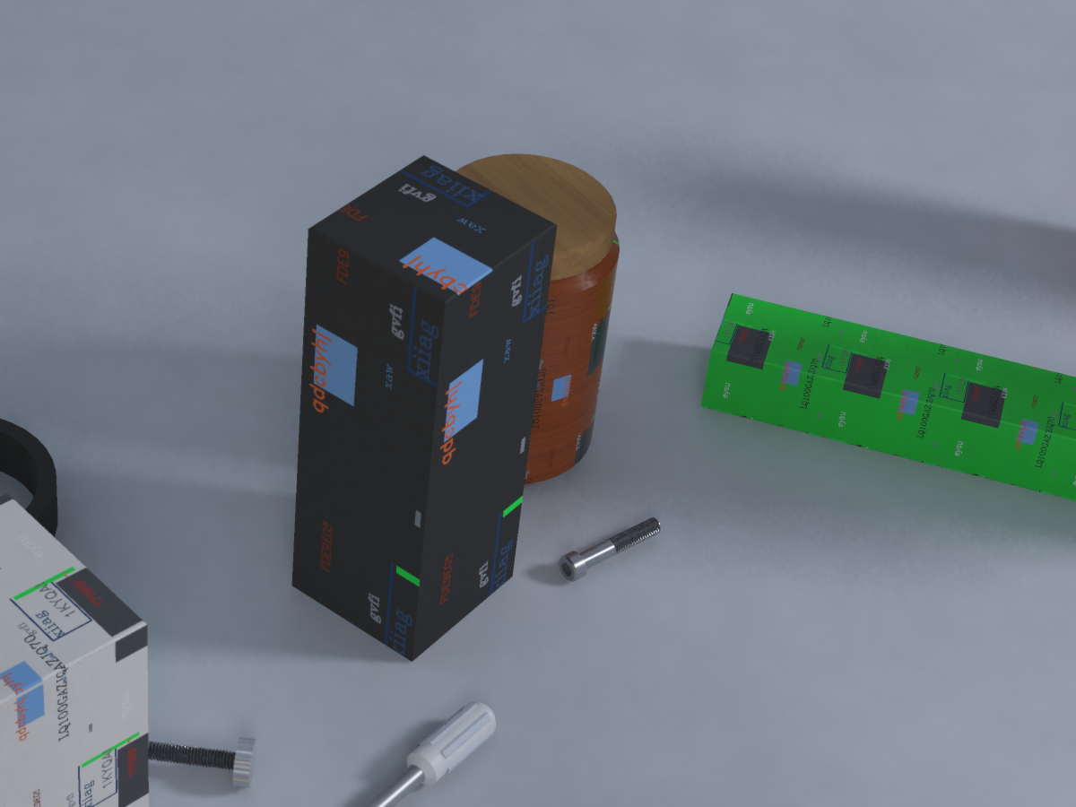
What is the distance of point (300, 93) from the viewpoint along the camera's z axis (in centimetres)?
133.2

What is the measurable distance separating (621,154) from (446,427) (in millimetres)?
415

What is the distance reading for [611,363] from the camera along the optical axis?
117.8cm

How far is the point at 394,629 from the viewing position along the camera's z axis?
1.01 metres

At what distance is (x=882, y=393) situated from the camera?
44.25 inches

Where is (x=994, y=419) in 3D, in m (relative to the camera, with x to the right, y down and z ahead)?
(0.211, 0.007, 1.117)

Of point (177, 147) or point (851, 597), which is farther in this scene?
point (177, 147)

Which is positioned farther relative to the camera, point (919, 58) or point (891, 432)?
point (919, 58)

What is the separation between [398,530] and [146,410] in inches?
7.76

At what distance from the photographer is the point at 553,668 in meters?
1.02

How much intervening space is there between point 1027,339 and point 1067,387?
9.0 centimetres

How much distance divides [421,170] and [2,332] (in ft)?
0.96

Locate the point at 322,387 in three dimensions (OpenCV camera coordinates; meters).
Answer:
(-0.086, -0.006, 0.959)

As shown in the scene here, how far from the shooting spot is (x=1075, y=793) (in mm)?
992

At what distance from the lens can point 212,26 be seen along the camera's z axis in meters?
1.38

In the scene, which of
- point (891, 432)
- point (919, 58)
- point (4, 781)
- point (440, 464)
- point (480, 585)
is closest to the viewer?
point (4, 781)

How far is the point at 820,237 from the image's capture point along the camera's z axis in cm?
127.6
